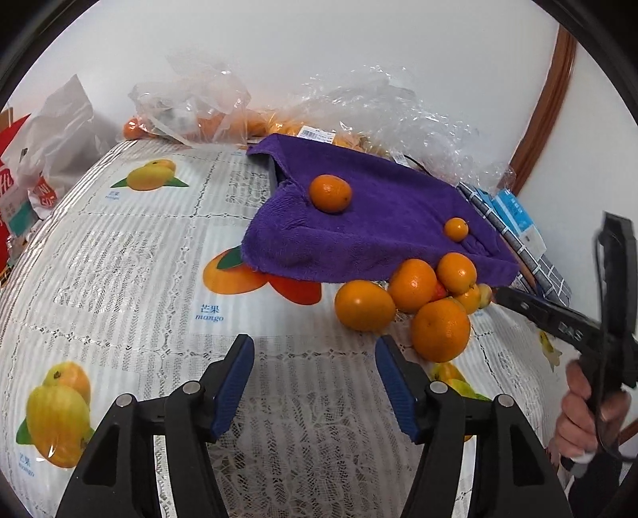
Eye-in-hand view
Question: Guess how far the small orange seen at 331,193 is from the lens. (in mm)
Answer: approximately 216 mm

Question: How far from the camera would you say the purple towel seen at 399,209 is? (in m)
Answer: approximately 0.295 m

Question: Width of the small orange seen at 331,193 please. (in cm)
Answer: approximately 4.1 cm

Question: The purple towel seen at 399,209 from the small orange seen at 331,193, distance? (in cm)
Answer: approximately 12.4 cm

